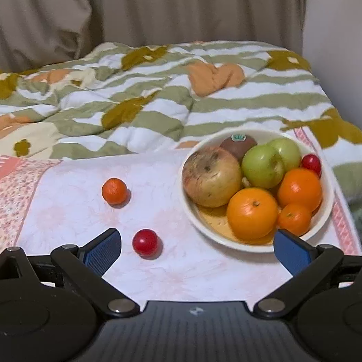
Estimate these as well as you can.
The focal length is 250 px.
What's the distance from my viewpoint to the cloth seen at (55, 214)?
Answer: 0.352 m
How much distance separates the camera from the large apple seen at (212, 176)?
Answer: 0.281 m
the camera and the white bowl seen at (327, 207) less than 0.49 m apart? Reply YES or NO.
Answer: YES
